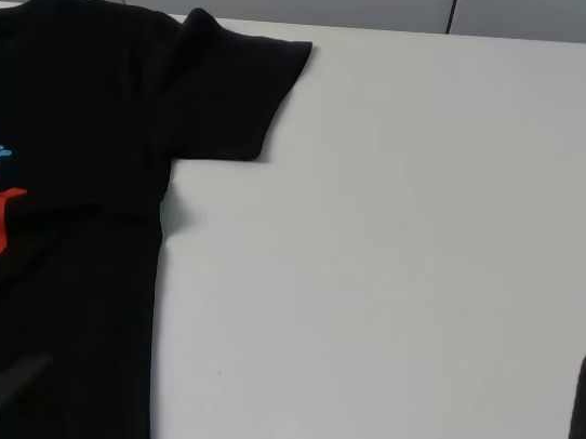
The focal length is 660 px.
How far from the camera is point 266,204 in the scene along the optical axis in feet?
1.584

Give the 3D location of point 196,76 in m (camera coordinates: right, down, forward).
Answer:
(-0.083, -0.124, 0.567)

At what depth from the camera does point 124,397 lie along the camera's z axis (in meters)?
0.380

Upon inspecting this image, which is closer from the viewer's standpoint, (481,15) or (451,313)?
(451,313)

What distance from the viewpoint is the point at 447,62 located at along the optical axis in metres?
0.599

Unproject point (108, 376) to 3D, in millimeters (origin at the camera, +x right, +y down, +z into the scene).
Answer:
(-107, 91, 388)

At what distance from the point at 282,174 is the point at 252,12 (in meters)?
0.299

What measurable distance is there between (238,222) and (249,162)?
5.8 cm

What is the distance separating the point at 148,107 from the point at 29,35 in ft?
0.462

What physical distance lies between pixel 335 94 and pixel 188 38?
141mm

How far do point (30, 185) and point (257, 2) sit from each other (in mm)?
352

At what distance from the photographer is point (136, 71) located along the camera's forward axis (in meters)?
0.566

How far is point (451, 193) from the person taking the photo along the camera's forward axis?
500 millimetres

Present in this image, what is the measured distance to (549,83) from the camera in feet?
1.926

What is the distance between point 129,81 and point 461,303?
1.059ft

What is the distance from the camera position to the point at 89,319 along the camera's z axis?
1.343ft

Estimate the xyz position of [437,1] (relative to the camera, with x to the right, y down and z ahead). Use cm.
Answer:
(15.3, -23.2, 69.9)

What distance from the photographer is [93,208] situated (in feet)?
1.535

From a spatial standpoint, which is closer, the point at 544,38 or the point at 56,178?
the point at 56,178

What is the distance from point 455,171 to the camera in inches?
20.23
